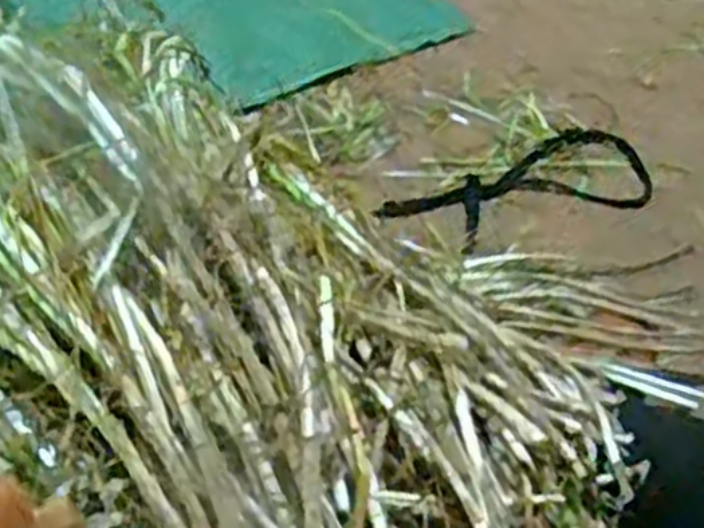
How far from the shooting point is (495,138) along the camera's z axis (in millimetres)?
1266

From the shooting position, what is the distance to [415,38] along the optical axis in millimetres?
1423

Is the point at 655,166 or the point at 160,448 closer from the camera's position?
the point at 160,448

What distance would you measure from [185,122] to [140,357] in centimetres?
15.4

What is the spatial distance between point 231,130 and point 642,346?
0.520 metres

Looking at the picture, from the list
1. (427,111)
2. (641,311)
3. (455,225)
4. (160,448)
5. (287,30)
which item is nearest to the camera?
(160,448)

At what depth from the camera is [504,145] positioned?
1256 millimetres

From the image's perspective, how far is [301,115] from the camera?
1.256m

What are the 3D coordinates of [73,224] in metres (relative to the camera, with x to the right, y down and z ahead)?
(-0.152, -0.022, 0.529)

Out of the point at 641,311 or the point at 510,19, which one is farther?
the point at 510,19

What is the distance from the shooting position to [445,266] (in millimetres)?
1054

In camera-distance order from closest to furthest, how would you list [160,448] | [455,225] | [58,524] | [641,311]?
[58,524], [160,448], [641,311], [455,225]

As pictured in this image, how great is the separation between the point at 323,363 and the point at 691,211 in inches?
33.16

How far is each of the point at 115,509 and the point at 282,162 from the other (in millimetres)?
273

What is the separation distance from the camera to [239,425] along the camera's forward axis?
465 mm

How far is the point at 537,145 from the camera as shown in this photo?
1.257 metres

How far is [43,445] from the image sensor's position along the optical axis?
0.486 meters

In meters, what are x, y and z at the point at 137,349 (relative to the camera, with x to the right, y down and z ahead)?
(-0.109, 0.043, 0.492)

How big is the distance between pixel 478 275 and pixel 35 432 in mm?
632

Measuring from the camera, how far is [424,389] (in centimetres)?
49.0

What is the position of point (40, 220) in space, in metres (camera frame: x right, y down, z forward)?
(-0.171, -0.024, 0.533)

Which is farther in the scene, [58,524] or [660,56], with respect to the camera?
[660,56]

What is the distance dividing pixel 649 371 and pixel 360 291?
1.469ft
